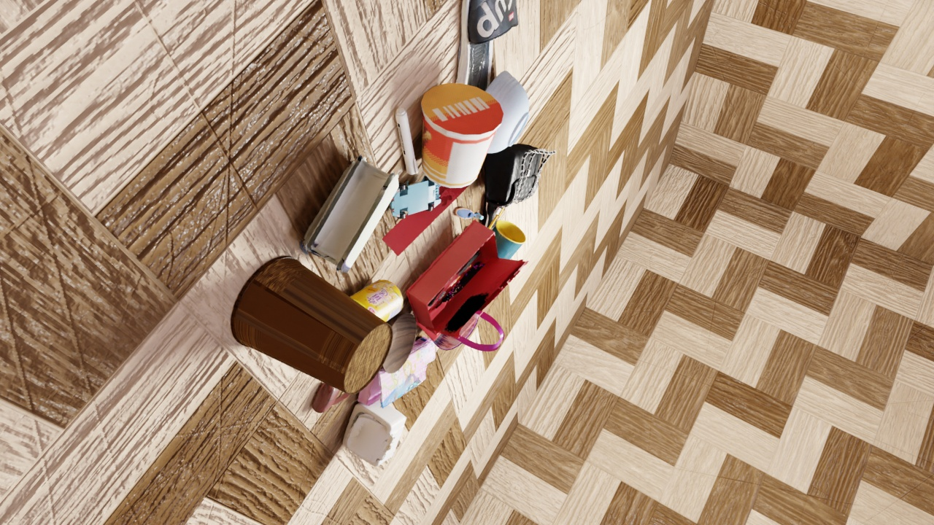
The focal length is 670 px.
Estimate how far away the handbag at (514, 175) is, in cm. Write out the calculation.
Edges: (487, 155), (553, 155)
True span ≈ 13.6 cm
Apparent span = 553 − 487 = 66 px
Depth = focal length × true span / apparent span = 670 × 13.6 / 66 = 138.1 cm
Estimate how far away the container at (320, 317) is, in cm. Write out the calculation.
Edges: (241, 289), (386, 356)
True span ≈ 20.5 cm
Apparent span = √((386 − 241)² + (356 − 289)²) = 160 px
Depth = focal length × true span / apparent span = 670 × 20.5 / 160 = 85.8 cm
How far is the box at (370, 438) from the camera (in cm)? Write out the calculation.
Edges: (391, 405), (368, 462)
True span ≈ 11.9 cm
Apparent span = √((391 − 368)² + (462 − 405)²) = 61 px
Depth = focal length × true span / apparent span = 670 × 11.9 / 61 = 130.7 cm
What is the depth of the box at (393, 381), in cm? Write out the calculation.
Edges: (362, 404), (434, 343)
True span ≈ 19.2 cm
Apparent span = √((434 − 362)² + (404 − 343)²) = 94 px
Depth = focal length × true span / apparent span = 670 × 19.2 / 94 = 136.9 cm
